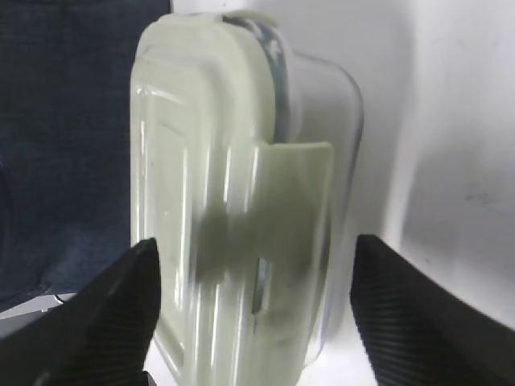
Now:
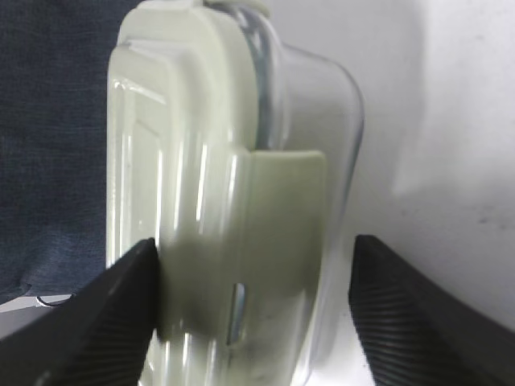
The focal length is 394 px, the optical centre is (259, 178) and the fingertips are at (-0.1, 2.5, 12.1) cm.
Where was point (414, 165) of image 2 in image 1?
[409, 153]
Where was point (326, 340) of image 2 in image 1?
[336, 314]
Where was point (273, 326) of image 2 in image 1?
[291, 296]
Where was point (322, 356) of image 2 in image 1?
[332, 329]
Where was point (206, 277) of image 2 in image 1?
[232, 254]
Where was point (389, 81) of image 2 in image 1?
[383, 81]
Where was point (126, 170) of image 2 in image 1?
[150, 167]
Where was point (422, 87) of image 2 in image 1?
[413, 85]
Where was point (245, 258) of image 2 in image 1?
[265, 236]
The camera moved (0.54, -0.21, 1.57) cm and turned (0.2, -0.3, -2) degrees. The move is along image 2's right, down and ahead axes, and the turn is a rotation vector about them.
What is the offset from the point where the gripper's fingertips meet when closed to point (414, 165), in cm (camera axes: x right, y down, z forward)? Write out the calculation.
In image 1: (409, 153)
Lens distortion: small
Without the rotation = (409, 153) rotated by (-0.2, 0.3, 2) degrees = (412, 160)
Shift in y = 160 - 165 = -5 px, too small to triangulate
Depth by eye ~ 11.8 cm
Right of the camera = (x - centre x) * depth / focal length = (414 - 259) * 11.8 / 394 = 4.6 cm
Down from the camera = (y - centre y) * depth / focal length = (165 - 178) * 11.8 / 394 = -0.4 cm
From the fingertips = (right, down, depth) - fingertips = (4.6, -0.4, 11.8) - (-0.1, 2.5, 12.1) = (4.7, -2.9, -0.3) cm
Between the fingers? no
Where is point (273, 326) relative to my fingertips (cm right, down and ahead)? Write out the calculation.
In image 1: (291, 296)
Lens distortion: small
Without the rotation = (291, 296) rotated by (-0.2, 0.3, 2) degrees = (289, 299)
Shift in y = 299 - 326 = -27 px
Pixels from centre = 299 - 178 = 121 px
Depth = (focal length * move down - pixels from centre * move ahead) / shift = (394 * (-0.21) - 121 * 1.57) / (-27) = (-82.74 - 189.97) / (-27) = -272.71 / (-27) = 10.1 cm
Right of the camera = (x - centre x) * depth / focal length = (273 - 259) * 10.1 / 394 = 0.4 cm
Down from the camera = (y - centre y) * depth / focal length = (326 - 178) * 10.1 / 394 = 3.8 cm
From the fingertips = (right, down, depth) - fingertips = (0.4, 3.8, 10.1) - (-0.1, 2.5, 12.1) = (0.5, 1.3, -2.0) cm
Between the fingers? yes
